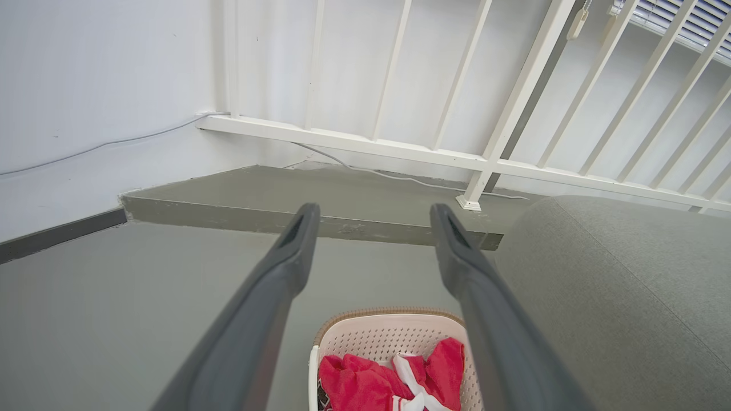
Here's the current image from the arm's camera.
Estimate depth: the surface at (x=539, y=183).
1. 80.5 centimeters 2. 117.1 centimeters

2

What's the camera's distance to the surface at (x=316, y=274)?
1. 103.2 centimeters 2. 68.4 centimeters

2

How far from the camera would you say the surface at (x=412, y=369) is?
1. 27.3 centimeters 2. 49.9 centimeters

2

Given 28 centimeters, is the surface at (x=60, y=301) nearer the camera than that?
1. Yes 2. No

2

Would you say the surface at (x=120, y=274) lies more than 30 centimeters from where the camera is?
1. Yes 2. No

1

